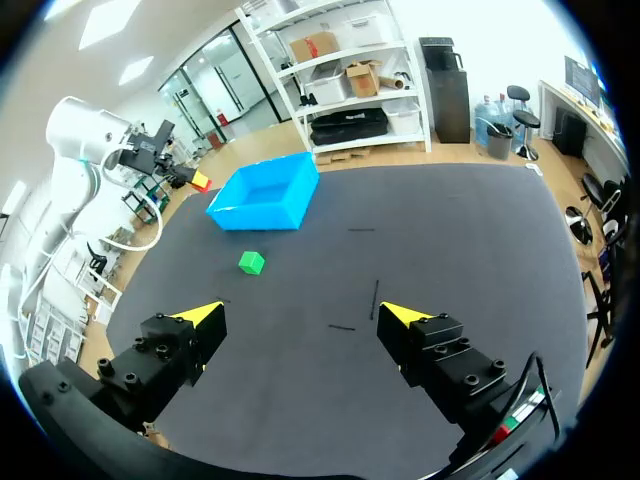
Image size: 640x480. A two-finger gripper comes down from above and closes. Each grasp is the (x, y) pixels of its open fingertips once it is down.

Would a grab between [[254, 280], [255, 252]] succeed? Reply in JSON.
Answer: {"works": true}

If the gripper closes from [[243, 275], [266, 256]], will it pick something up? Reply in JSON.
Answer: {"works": true}

